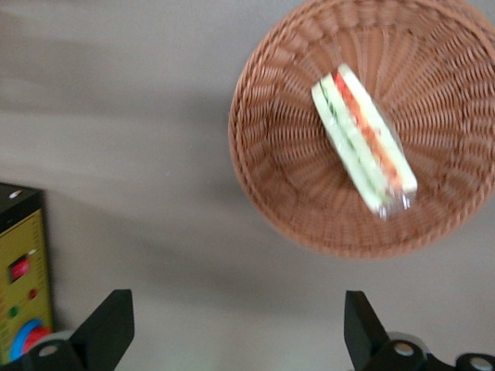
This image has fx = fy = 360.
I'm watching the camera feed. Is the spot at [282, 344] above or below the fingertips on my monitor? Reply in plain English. In the photo, the spot at [282, 344] is below the fingertips.
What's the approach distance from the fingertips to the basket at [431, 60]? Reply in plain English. Measured along the approach axis, the fingertips are short of the basket at [431, 60] by 24.3 cm.
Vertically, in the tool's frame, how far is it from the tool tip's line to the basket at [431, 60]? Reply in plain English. The TCP, moving up or down in the tool frame to center on the basket at [431, 60], needs to go 14.2 cm up.
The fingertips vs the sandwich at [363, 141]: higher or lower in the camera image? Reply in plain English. The fingertips are lower in the camera image.
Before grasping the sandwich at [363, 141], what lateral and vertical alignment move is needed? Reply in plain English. Depth aside, aligning with the sandwich at [363, 141] needs a move of 10.3 cm right and 5.9 cm up.
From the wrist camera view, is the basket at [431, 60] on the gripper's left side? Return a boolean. false
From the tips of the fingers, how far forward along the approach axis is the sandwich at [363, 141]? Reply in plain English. Along the tool axis, the sandwich at [363, 141] sits beyond the tool tip by 18.9 cm.
